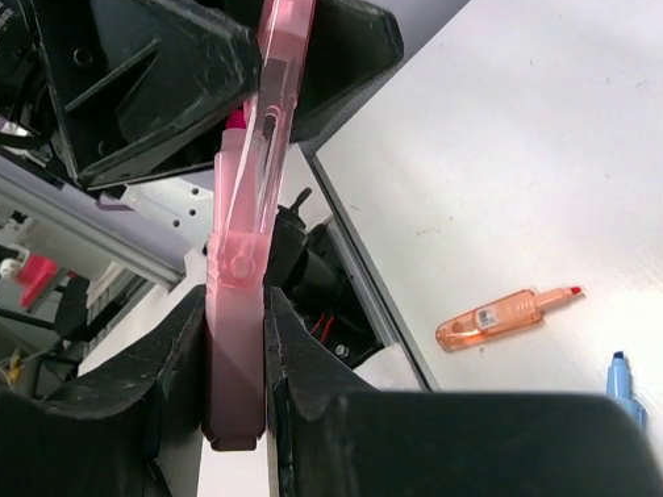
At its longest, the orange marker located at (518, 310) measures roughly 11.3 centimetres.
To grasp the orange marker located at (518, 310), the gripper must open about 2.6 centimetres.
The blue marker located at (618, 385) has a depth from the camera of 31.5 centimetres.
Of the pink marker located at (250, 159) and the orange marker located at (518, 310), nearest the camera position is the pink marker.
